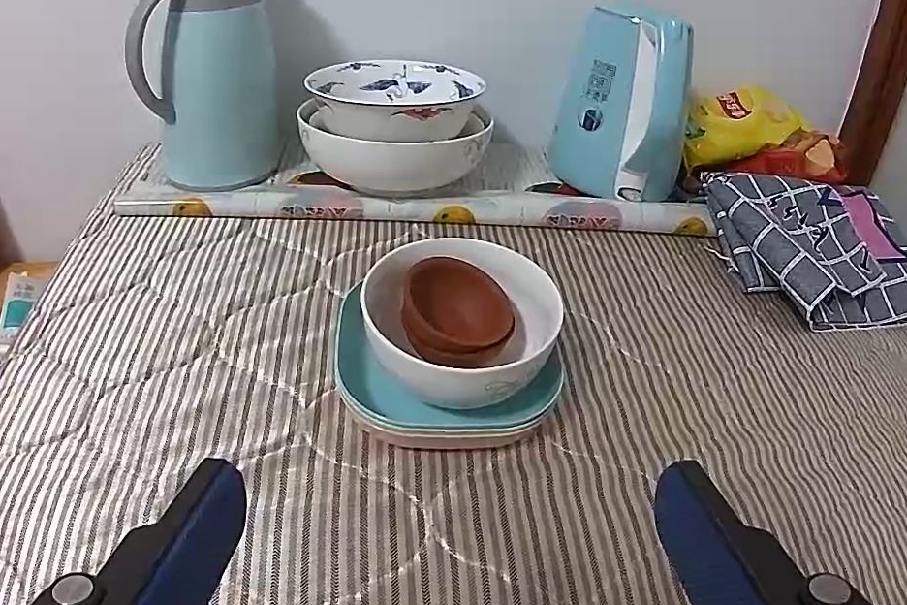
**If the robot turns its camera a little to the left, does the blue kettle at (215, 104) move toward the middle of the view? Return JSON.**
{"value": "yes"}

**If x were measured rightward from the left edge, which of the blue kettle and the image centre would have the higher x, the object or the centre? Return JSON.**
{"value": "the centre"}

